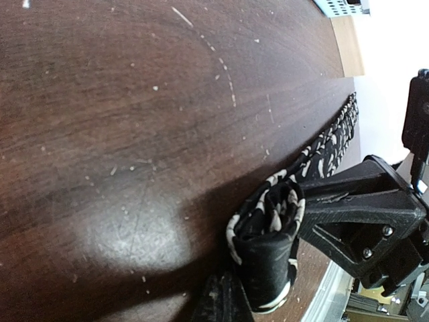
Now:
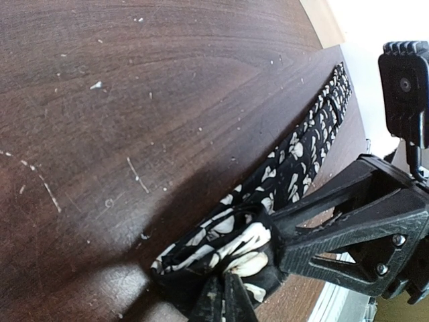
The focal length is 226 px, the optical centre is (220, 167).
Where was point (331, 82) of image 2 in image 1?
[348, 104]
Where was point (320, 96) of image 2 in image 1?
[342, 111]
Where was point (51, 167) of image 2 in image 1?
[236, 74]
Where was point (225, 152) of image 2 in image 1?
[302, 120]
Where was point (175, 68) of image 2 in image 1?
[286, 54]
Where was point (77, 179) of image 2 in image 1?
[247, 91]
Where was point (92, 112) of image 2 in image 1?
[256, 55]
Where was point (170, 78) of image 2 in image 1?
[284, 59]
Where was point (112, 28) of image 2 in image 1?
[262, 11]
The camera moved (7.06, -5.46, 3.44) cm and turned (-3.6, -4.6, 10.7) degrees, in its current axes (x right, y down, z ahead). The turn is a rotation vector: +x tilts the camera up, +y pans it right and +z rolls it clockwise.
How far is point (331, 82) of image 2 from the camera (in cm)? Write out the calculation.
Match in image 1: (348, 104)
Lens distortion: too large to triangulate
Depth ≈ 32.9 cm
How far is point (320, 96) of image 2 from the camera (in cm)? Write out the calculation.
Match in image 1: (342, 111)
Lens distortion: too large to triangulate
Depth ≈ 26.8 cm
